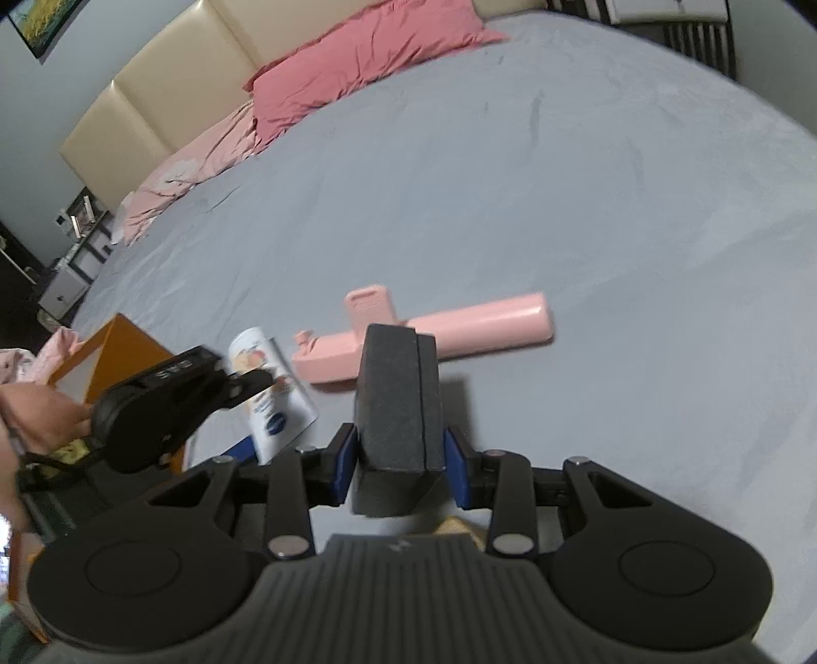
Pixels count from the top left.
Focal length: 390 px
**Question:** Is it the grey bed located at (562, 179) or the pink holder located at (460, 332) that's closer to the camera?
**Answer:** the pink holder

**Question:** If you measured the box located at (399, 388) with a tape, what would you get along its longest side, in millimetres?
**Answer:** 79 mm

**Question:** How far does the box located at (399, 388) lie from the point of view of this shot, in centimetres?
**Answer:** 14 cm

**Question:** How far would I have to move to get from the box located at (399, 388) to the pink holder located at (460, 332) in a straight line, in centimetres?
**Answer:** 9 cm

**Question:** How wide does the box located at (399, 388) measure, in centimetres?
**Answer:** 3 cm

